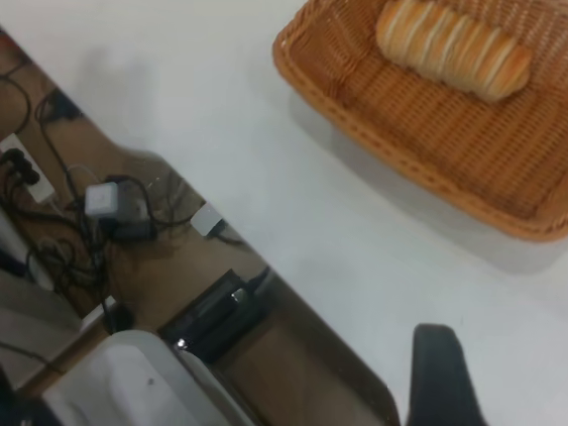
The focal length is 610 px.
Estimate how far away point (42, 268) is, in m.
1.495
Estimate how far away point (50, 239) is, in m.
1.570
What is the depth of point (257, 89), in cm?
61.5
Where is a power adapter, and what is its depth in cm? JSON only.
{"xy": [111, 202], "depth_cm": 142.4}
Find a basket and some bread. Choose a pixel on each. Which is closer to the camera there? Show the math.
Basket: at (404, 160), depth ≈ 48.0 cm
Bread: at (454, 48), depth ≈ 54.4 cm
Compare the depths: 48.0 < 54.4
Answer: basket
